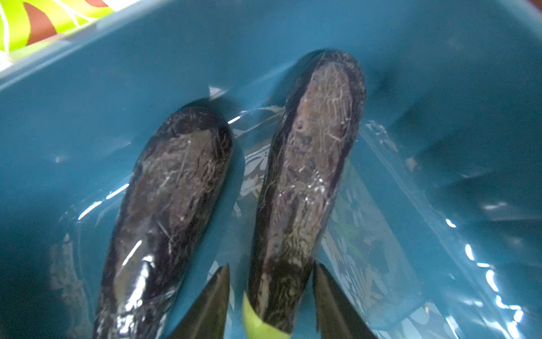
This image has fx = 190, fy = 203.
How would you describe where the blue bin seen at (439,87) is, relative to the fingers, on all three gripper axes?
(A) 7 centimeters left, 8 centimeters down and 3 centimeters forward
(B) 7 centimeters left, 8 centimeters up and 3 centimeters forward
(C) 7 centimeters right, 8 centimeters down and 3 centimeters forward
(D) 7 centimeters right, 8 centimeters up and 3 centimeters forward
D
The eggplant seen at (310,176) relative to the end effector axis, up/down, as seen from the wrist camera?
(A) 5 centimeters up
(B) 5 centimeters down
A
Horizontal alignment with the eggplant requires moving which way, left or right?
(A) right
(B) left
A
